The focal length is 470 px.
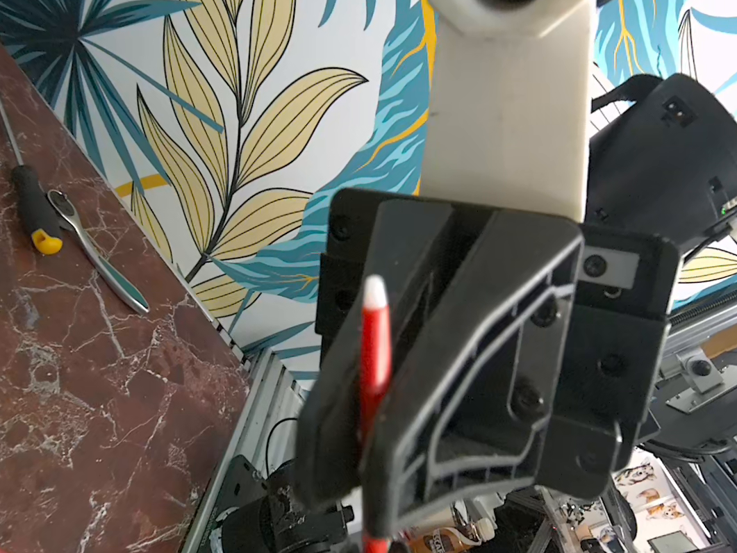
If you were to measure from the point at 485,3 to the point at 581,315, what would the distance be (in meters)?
0.08

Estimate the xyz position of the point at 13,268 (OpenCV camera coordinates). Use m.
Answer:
(-0.317, -0.006, 0.421)

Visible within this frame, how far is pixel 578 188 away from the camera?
0.431 ft

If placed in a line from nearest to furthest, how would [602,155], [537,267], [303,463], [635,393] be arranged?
[303,463], [537,267], [635,393], [602,155]

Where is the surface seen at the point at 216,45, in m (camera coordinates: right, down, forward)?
(-0.187, -0.266, 0.591)

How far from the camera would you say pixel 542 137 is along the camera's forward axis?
128 millimetres

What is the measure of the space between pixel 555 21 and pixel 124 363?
1.633ft

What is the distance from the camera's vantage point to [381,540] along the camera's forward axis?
6.6cm

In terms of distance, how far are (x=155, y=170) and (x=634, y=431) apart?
0.67 metres

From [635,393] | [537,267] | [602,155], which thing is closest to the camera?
[537,267]

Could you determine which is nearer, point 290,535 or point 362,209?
point 362,209

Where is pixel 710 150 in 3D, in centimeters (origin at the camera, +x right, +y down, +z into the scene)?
(12.3, -4.2, 16.8)

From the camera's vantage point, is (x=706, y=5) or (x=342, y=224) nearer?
(x=342, y=224)

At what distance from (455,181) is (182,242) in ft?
2.08

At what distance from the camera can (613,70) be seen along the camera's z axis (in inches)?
23.08

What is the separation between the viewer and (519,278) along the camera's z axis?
96 millimetres

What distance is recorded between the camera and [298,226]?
680 millimetres

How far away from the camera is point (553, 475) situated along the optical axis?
0.13 meters

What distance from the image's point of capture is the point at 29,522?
13.23 inches

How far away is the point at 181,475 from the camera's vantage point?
483mm

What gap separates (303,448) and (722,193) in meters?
0.18

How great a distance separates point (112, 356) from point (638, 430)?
0.48 meters

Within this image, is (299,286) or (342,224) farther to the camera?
(299,286)
